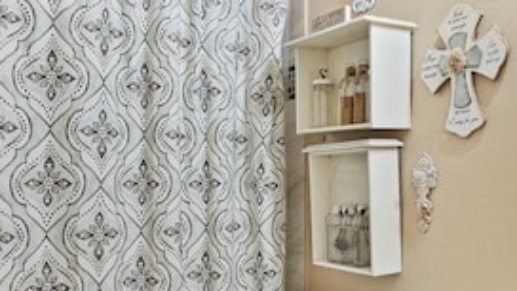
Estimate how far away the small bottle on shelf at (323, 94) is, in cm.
186.8
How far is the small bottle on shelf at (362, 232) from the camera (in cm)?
169.4
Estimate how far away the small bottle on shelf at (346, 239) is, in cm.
175.0
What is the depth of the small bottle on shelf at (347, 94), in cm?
172.1
